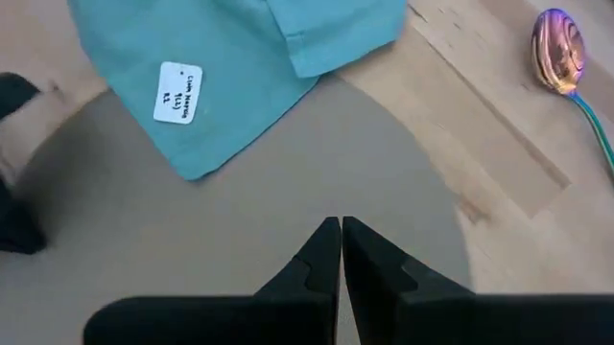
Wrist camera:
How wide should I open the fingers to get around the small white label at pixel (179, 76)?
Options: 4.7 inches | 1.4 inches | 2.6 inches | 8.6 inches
1.4 inches
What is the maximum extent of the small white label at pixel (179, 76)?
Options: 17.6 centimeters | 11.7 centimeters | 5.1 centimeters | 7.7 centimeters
5.1 centimeters
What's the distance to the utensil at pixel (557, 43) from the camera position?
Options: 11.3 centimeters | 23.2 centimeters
23.2 centimeters
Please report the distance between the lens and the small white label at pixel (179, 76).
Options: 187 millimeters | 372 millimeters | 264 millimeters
264 millimeters
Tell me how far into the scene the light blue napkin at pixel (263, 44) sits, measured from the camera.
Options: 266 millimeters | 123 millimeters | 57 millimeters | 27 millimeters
266 millimeters
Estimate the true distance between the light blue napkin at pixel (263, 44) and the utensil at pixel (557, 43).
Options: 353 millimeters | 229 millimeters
229 millimeters
